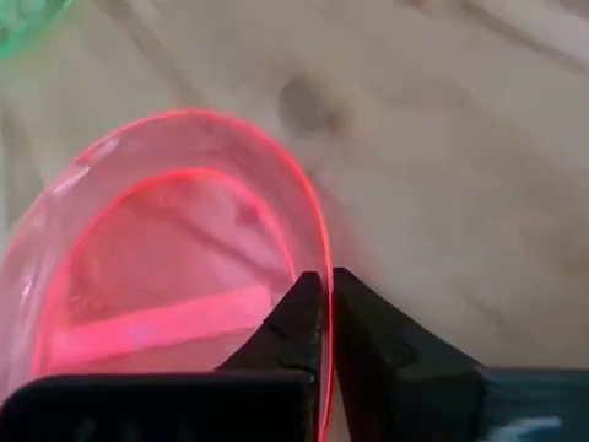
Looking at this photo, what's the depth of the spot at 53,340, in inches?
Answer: Somewhere near 6 in.
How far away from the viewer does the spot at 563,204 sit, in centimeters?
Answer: I'd estimate 9 cm.
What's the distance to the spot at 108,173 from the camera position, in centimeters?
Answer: That's 17 cm.
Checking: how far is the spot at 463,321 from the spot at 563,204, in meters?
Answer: Close to 0.03 m.
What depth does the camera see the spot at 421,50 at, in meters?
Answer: I'd say 0.12 m.
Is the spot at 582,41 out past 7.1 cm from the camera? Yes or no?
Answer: yes
